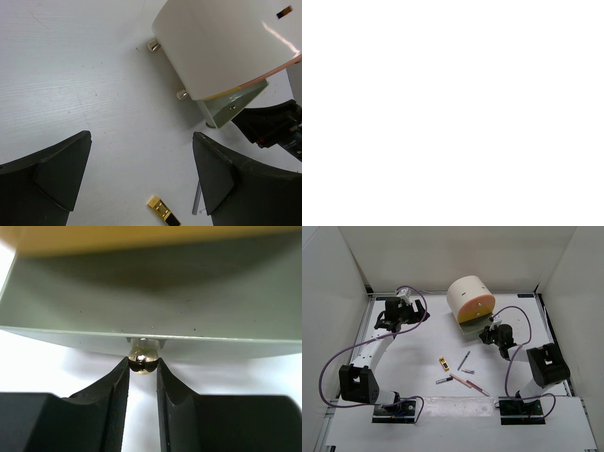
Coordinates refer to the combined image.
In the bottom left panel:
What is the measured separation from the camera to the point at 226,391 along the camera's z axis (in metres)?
0.18

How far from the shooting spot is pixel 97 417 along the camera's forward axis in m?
0.06

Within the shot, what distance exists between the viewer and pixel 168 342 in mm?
116

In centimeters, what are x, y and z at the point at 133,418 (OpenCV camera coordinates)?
(-1.8, 7.8, 18.7)

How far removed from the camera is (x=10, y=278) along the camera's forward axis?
0.14 m

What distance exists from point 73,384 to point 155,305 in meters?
0.13

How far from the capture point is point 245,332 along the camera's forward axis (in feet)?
0.57

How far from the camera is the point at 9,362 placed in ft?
0.78

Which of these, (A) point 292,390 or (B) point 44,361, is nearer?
(A) point 292,390

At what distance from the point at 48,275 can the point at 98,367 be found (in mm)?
105

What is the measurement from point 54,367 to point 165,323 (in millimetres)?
143

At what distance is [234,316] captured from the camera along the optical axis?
0.18 metres

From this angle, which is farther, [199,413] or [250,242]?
[250,242]

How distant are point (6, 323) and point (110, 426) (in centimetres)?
11.9

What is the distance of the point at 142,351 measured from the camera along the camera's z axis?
13.0cm

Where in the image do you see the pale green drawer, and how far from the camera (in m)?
[151,305], 0.198 m

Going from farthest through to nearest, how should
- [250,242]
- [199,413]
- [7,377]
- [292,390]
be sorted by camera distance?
[7,377] > [250,242] > [292,390] > [199,413]

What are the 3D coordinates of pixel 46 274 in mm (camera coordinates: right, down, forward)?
(-96, -62, 166)
